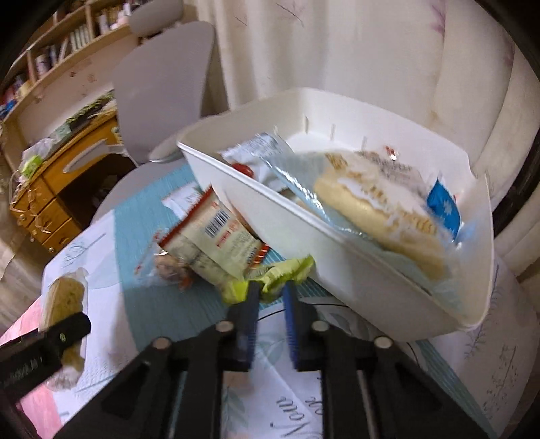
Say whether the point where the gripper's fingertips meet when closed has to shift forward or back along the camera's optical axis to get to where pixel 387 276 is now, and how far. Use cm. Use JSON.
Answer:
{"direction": "back", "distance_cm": 3.6}

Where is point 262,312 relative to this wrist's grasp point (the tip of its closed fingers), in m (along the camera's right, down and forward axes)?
(-0.009, 0.032, 0.040)

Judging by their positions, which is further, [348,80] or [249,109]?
[348,80]

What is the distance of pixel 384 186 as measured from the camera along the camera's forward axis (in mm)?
133

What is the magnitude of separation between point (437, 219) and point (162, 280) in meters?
0.286

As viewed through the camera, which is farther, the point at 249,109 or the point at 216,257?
the point at 249,109

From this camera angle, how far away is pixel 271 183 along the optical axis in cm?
21.4

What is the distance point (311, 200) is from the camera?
11.4cm

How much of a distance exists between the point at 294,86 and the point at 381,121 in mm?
191

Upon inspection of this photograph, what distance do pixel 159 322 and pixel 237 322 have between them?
13.5 cm

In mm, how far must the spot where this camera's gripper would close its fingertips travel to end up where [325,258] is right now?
40

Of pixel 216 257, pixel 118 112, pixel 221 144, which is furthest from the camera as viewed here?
pixel 118 112

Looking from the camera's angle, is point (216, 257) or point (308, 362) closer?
point (308, 362)

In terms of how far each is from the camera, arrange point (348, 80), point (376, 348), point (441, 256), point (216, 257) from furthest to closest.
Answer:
point (348, 80) > point (216, 257) > point (441, 256) > point (376, 348)

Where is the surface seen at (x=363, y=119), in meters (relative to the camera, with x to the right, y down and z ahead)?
(0.140, -0.172, 0.257)

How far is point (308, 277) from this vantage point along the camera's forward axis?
185 mm

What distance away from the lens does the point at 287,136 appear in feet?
1.082

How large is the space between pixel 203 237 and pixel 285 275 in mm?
77

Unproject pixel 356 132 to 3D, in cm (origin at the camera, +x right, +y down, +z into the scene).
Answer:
(13.6, -16.0, 28.3)

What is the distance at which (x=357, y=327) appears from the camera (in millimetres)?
152

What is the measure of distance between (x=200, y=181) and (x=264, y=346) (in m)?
0.188

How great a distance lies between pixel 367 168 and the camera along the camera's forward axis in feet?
0.474

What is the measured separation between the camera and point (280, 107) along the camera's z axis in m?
0.284

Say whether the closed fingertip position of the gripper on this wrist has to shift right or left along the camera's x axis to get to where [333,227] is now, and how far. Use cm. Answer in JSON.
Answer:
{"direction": "right", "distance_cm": 3.2}

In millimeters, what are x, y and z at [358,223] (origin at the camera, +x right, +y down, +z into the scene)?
(49, -6, 109)

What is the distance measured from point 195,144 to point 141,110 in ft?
1.885

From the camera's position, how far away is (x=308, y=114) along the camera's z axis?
1.053 ft
